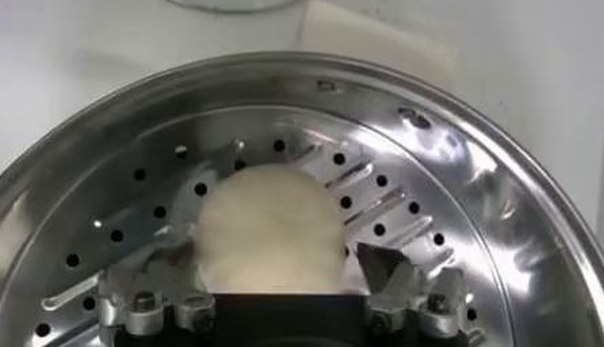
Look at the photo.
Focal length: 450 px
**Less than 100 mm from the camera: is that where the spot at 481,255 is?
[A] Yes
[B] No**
B

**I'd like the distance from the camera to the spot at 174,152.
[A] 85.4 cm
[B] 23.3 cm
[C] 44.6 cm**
B

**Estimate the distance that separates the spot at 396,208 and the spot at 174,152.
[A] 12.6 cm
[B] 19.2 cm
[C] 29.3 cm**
A

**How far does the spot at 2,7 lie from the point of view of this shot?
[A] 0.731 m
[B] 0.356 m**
B

